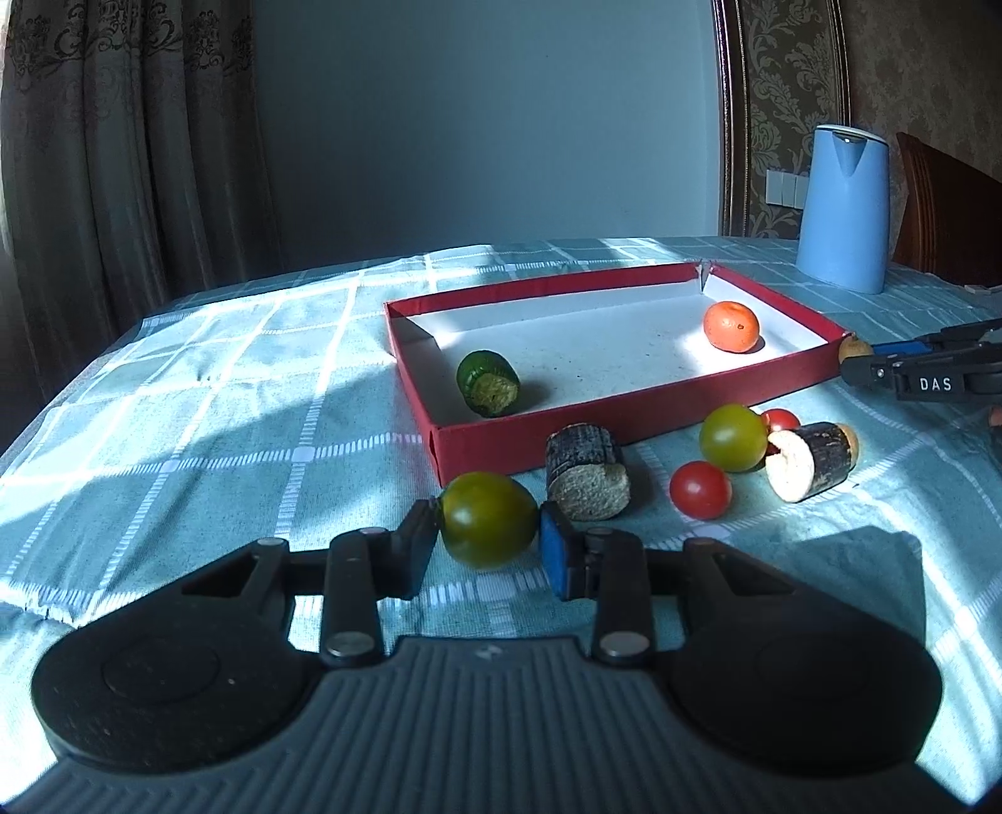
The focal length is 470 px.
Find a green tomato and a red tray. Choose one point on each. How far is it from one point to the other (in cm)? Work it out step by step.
Green tomato: at (487, 520), depth ≈ 13.6 cm
Red tray: at (626, 412), depth ≈ 22.3 cm
Gap in the image plane ≈ 7.4 cm
Depth gap = 22.3 - 13.6 = 8.7 cm
Straight-line distance = sqrt(gap in the image plane^2 + depth gap^2) = sqrt(7.4^2 + 8.7^2) = 11.4 cm
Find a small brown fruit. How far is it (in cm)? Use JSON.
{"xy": [855, 348], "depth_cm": 24.1}
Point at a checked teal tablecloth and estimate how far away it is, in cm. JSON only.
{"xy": [219, 389], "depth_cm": 31.4}
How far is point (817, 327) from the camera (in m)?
0.313
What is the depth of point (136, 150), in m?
0.621
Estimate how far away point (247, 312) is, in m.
0.473
